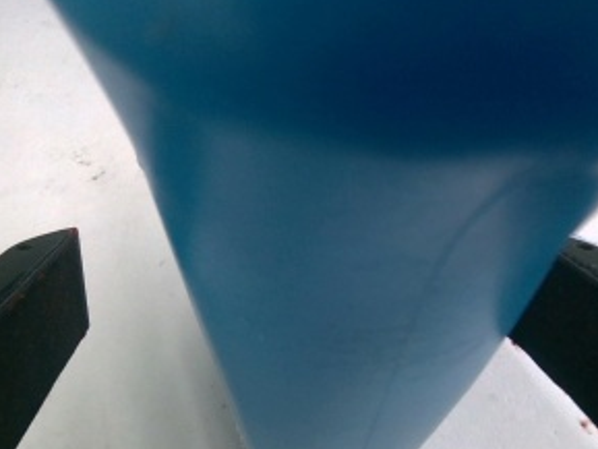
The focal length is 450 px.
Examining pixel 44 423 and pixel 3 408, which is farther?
pixel 44 423

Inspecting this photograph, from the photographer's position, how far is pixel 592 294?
79mm

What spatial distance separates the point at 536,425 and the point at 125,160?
20.5 cm

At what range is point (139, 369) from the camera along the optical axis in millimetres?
162

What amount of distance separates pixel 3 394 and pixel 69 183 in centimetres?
17.2

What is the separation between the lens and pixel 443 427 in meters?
0.156

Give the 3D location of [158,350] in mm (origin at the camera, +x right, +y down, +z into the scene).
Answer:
(-53, 48, 166)

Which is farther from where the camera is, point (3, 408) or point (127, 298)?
point (127, 298)

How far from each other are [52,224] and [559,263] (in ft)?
0.646

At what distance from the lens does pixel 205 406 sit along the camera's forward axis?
0.156 metres

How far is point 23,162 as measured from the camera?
0.220 metres

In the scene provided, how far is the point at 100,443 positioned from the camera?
147mm

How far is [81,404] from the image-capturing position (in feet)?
0.503

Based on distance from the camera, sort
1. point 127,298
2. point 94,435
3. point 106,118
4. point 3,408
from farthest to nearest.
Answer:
point 106,118 → point 127,298 → point 94,435 → point 3,408

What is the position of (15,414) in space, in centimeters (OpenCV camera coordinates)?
(-4.4, 3.0, 6.6)

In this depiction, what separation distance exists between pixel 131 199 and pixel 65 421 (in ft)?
0.327

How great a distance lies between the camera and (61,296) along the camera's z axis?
80mm

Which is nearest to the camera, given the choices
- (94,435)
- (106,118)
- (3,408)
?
(3,408)

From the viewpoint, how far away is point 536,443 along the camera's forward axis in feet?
0.506

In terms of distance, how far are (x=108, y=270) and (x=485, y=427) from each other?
0.153m

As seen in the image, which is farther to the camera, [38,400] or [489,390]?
[489,390]

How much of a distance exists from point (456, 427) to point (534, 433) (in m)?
0.025

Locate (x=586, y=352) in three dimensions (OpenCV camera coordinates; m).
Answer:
(0.048, 0.022, 0.081)
